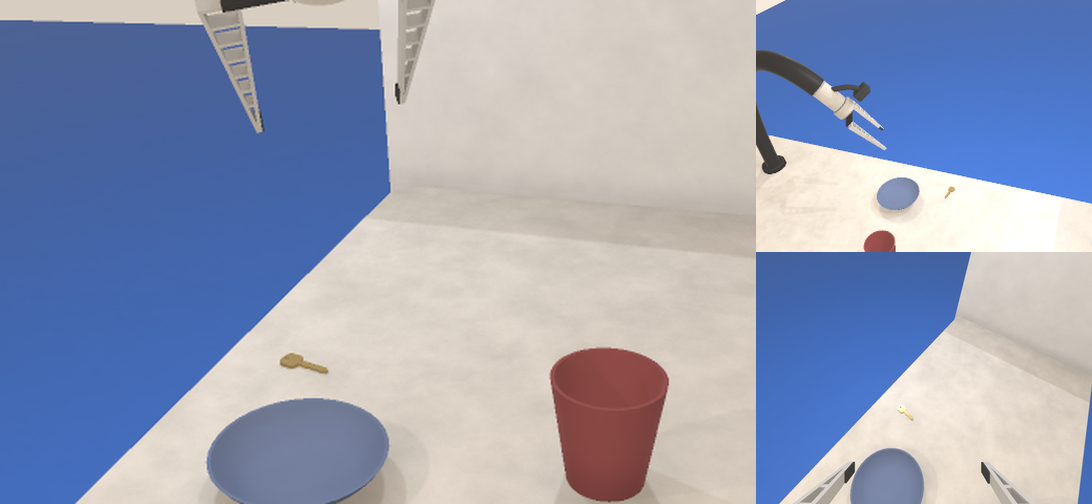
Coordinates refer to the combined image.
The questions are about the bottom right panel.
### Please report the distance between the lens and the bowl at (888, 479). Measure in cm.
About 37.1 centimetres.

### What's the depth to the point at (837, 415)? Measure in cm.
About 118.6 centimetres.

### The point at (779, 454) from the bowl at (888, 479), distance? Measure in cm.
About 104.9 centimetres.

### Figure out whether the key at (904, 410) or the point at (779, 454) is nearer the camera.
The key at (904, 410).

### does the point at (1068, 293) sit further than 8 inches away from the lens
Yes.

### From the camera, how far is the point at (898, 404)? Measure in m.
About 0.475 metres.

